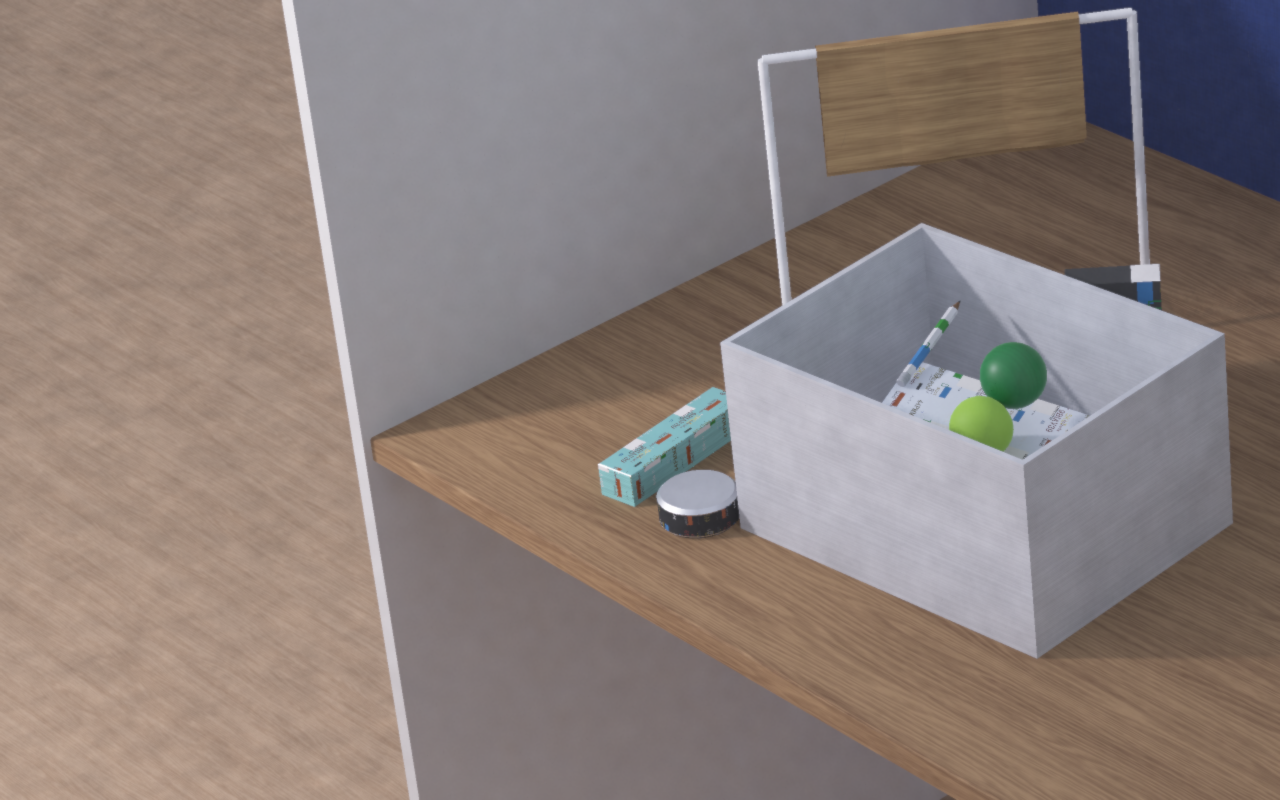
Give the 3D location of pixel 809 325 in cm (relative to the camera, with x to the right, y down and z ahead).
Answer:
(17.2, -7.6, 454.0)

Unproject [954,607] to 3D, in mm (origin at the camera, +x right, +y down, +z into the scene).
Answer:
(308, 203, 4370)

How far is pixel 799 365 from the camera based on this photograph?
454.8 cm

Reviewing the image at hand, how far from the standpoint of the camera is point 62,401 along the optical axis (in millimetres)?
6743

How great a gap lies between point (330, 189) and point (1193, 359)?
931mm

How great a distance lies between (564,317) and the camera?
4929 millimetres

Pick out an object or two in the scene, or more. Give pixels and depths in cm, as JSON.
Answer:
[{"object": "pencil", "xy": [928, 345], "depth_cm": 452.8}, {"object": "can", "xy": [698, 504], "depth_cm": 455.2}]

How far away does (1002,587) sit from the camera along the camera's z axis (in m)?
4.302

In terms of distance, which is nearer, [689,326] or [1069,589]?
[1069,589]

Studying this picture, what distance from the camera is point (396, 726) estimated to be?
19.355ft

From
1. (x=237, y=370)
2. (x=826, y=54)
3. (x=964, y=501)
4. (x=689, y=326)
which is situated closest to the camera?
(x=964, y=501)

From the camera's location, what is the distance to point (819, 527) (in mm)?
4473

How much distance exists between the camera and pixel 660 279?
5.005 meters

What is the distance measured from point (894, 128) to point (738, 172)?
1.301 ft

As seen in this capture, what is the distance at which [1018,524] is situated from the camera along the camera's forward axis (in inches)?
167.07

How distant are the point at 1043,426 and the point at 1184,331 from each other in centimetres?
17.3

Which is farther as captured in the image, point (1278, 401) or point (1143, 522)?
point (1278, 401)

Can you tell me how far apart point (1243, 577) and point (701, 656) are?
1.016 meters
